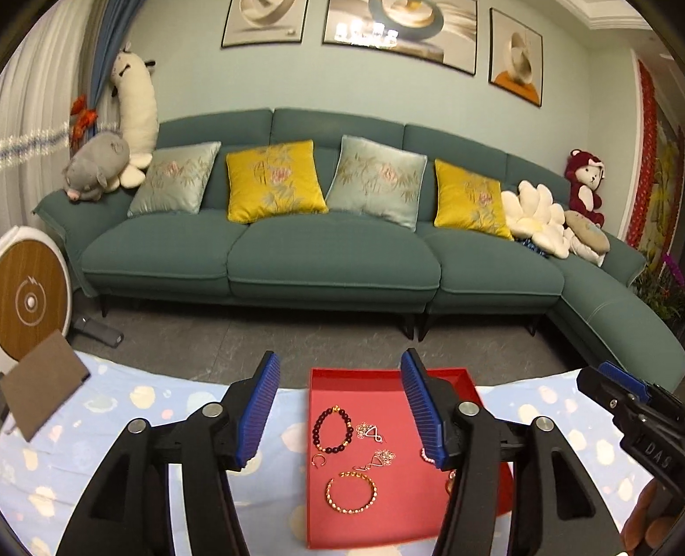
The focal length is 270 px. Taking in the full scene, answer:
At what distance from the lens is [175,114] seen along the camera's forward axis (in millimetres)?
1195

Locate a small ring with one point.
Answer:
(318, 460)

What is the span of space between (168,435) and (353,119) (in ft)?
4.915

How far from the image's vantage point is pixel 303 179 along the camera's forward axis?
1.121 metres

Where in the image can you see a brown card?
(43,381)

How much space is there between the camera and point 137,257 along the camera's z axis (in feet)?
2.477

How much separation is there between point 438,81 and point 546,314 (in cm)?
143.7

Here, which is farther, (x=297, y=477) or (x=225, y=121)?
(x=225, y=121)

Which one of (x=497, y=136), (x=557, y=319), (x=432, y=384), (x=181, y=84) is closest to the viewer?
(x=432, y=384)

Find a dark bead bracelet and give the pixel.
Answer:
(332, 434)

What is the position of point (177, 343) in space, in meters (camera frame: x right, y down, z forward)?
(-0.641, 0.251, 0.899)

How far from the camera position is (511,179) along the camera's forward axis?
1.392m

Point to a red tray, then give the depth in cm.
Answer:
(383, 375), 36.5 cm

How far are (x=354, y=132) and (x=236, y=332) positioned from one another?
1.112m

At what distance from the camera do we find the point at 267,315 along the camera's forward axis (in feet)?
3.687

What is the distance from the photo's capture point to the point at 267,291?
0.828 metres

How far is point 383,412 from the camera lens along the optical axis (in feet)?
1.145

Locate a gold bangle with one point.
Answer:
(351, 491)

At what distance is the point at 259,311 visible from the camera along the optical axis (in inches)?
45.03

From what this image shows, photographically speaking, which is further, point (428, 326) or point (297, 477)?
point (428, 326)

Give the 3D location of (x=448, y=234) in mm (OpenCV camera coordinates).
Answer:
(451, -188, 1089)

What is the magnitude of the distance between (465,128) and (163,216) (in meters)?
1.701

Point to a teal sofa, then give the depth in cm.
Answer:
[330,258], 84.7 cm
